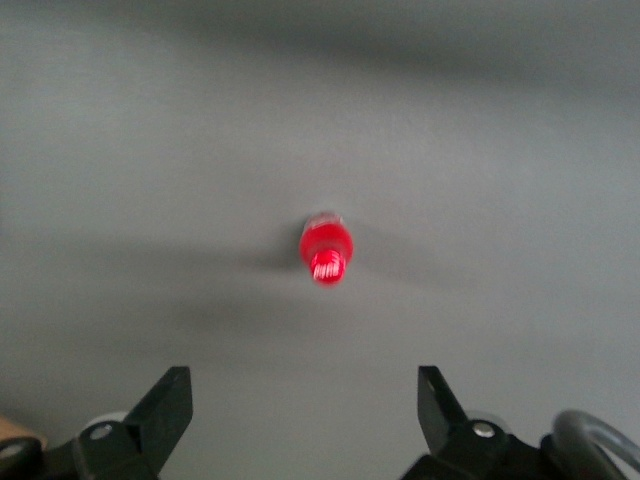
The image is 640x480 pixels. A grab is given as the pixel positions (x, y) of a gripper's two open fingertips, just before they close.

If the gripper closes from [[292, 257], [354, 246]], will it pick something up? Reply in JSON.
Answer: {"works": true}

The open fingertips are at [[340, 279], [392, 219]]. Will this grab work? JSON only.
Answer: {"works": false, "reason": "finger_hits_object"}

